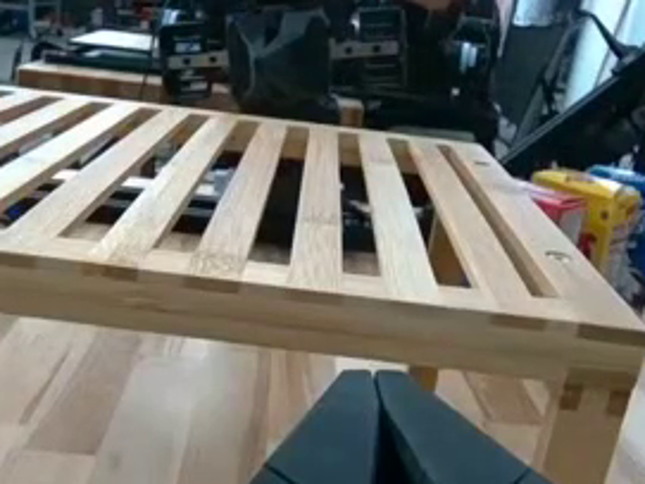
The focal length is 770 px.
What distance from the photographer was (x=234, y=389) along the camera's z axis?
1.584 ft

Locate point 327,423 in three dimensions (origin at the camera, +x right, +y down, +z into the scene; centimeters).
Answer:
(0.0, 2.0, 8.4)

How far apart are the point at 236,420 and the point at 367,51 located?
0.300 metres

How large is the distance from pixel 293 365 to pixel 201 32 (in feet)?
0.854

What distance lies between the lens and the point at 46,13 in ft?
15.833

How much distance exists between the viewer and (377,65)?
597mm

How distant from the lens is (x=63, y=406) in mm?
438

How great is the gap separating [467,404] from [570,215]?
0.160 metres

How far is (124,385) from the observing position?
470 millimetres

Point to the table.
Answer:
[317, 249]

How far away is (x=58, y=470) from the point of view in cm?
38.2

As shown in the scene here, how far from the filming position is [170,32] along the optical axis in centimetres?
58.4

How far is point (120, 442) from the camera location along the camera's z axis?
41.2cm

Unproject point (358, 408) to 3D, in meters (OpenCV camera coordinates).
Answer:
(0.004, 0.019, 0.089)

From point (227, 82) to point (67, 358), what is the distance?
0.777 ft
